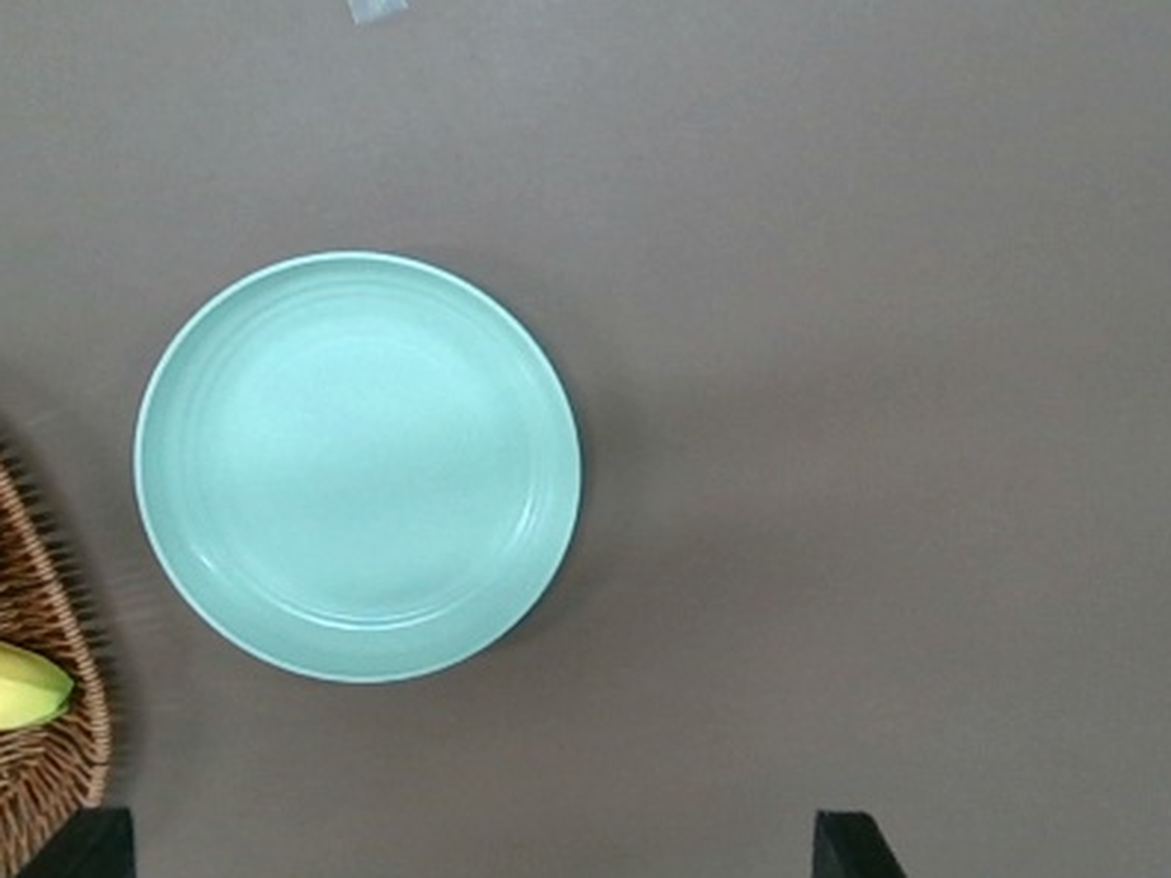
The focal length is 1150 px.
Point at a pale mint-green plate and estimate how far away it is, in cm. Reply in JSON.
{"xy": [353, 441], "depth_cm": 53.0}
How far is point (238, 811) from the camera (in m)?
0.566
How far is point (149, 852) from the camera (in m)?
0.570
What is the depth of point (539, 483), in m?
0.526
